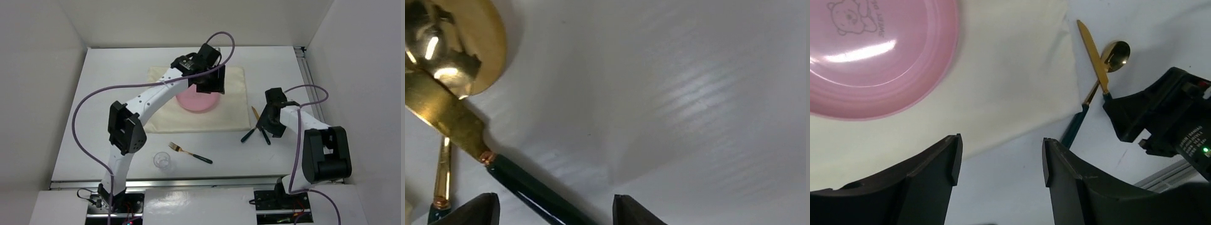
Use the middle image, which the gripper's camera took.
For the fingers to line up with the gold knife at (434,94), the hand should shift 4.9 cm to the left.
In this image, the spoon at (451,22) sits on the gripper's left.
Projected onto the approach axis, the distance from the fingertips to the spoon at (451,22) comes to 3.1 cm.
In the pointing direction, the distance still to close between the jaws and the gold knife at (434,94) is 2.6 cm.
